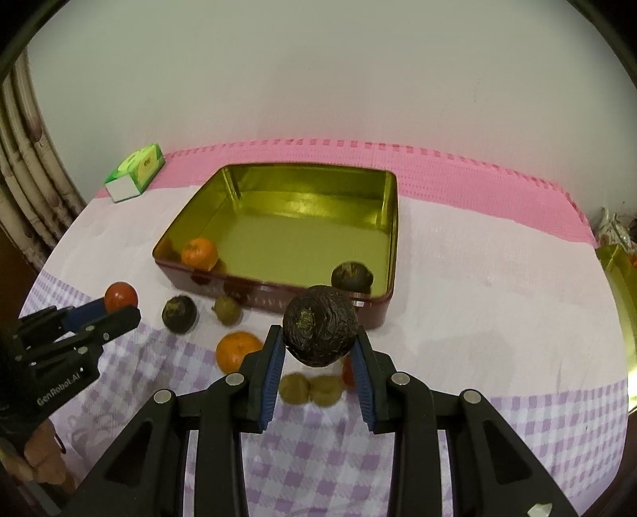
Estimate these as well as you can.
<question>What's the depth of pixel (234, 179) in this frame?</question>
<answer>32.3cm</answer>
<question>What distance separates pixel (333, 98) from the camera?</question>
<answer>35.6cm</answer>
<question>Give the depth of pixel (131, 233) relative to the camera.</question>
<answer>32.2cm</answer>
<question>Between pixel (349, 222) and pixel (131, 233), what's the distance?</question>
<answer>34.9cm</answer>
